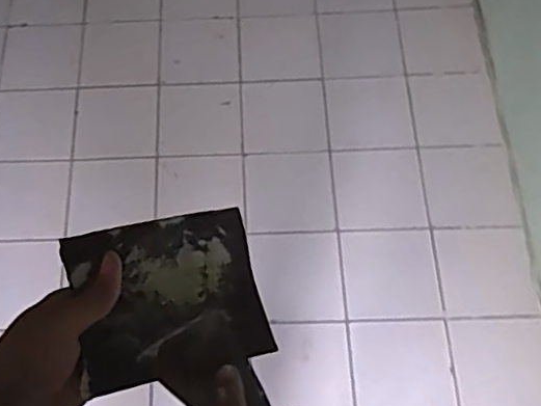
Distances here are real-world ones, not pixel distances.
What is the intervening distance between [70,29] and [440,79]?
3.331 feet

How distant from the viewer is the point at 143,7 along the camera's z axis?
186.6 cm

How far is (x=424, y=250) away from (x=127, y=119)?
2.631 ft

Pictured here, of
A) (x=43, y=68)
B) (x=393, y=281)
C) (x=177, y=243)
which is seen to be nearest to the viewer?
(x=177, y=243)

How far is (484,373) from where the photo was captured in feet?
4.853

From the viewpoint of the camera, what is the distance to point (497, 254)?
1585 millimetres

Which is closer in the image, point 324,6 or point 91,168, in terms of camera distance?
point 91,168

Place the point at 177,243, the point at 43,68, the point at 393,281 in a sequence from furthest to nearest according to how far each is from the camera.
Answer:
the point at 43,68 > the point at 393,281 > the point at 177,243

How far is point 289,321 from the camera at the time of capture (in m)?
1.505

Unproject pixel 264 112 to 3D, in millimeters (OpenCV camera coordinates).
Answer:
(-17, -234, 1746)

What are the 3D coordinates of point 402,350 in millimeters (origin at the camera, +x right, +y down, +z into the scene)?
(283, 319, 1488)

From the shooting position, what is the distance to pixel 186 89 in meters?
1.751

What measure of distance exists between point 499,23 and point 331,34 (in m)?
0.425

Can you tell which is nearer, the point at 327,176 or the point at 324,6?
the point at 327,176

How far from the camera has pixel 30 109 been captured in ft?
5.663

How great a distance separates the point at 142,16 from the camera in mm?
1853

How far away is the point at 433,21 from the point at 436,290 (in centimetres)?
75.2

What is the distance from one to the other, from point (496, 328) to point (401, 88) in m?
0.643

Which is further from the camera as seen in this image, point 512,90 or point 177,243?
point 512,90

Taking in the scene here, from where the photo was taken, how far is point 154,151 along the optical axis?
5.482ft

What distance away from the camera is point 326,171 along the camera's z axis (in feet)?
5.521

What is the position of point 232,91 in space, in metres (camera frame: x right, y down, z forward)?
(-0.102, -0.292, 1.763)

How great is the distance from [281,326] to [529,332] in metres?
0.535
